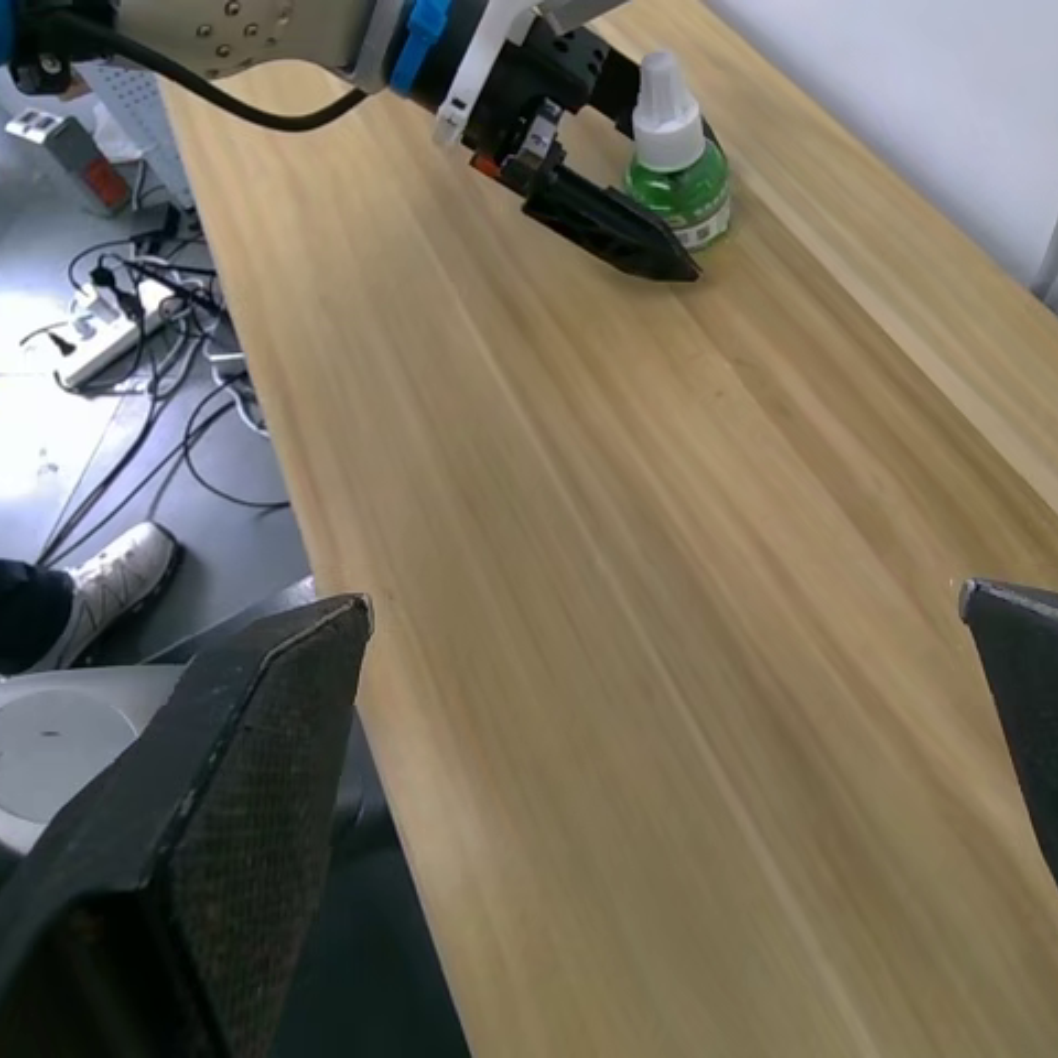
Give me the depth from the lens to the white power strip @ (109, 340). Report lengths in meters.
1.317 meters
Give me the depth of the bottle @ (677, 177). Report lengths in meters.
0.379 meters
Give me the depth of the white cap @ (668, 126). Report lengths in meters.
0.358 meters
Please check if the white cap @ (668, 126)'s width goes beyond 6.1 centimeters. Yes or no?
no
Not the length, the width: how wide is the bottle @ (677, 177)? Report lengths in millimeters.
39 millimeters
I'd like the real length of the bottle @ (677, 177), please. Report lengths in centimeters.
7.3 centimeters
